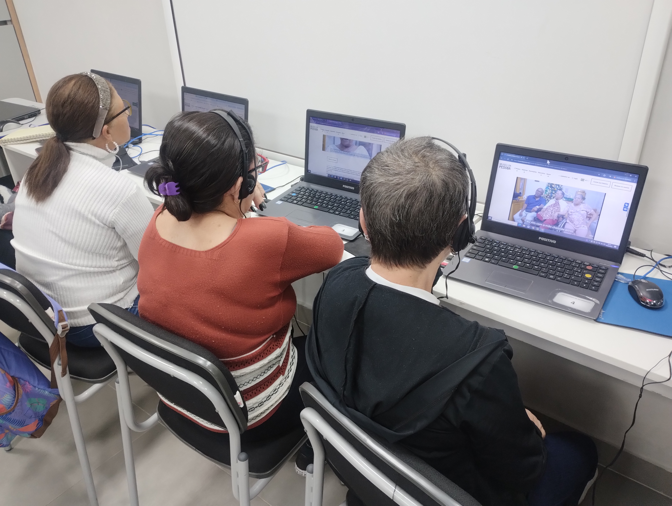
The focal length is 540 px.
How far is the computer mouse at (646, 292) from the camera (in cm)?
115.9
